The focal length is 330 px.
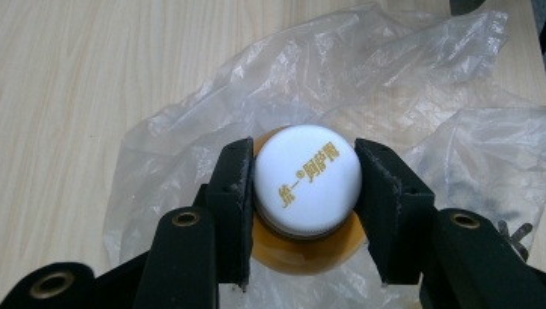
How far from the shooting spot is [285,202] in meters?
0.090

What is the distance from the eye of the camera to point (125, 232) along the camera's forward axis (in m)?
0.254

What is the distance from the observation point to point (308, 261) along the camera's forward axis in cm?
10.0

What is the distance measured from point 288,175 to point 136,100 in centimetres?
23.8

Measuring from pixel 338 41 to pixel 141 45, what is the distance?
7.15 inches

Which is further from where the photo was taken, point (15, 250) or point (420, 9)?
point (420, 9)

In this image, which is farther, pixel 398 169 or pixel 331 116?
pixel 331 116

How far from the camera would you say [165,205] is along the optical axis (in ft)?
0.826

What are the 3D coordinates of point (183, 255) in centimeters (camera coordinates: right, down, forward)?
(-1.6, 1.8, 5.9)

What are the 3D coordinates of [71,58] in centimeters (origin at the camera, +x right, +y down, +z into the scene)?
(-18.9, -9.1, 30.3)

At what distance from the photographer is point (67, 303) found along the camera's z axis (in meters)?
0.052

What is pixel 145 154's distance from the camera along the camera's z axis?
0.261 meters

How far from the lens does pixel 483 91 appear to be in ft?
0.874

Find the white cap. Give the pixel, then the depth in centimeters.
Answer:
(306,177), 9.2 centimeters

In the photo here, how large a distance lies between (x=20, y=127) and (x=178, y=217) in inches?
11.72

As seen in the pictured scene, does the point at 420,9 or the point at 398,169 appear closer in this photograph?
the point at 398,169

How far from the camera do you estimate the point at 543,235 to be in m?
0.239

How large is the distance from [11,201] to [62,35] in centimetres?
16.0
